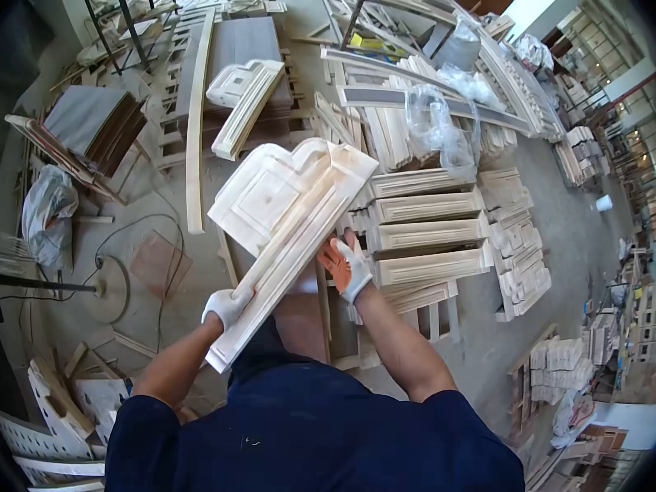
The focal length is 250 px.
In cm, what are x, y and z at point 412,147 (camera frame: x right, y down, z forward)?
(46.1, -53.1, 125.2)

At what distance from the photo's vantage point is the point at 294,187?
0.564 metres

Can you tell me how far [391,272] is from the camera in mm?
898

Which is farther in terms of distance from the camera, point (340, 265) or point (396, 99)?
point (396, 99)

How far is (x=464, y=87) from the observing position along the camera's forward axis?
3.622ft

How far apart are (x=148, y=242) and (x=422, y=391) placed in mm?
1521

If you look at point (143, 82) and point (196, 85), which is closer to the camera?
point (196, 85)

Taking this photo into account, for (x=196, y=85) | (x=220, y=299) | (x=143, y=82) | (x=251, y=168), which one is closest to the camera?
(x=220, y=299)

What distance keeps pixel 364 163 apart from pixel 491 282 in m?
1.648

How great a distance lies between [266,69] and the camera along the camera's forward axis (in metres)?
1.019

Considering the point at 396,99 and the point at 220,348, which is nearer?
the point at 220,348

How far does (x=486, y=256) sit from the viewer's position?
101.4 centimetres

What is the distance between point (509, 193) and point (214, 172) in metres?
2.128

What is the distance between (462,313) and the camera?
5.248 ft

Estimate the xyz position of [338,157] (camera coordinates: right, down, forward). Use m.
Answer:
(0.025, -0.208, 0.570)

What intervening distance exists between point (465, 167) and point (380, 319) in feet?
3.151

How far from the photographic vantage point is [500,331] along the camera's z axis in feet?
4.889

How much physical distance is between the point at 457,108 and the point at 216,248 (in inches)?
60.78

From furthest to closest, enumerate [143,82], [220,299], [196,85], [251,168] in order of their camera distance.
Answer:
[143,82], [196,85], [251,168], [220,299]

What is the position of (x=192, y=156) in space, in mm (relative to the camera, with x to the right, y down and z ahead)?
(-550, -363, 879)

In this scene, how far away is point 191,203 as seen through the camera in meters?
0.864

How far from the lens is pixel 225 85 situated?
96.4 cm

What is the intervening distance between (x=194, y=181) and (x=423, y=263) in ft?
3.104
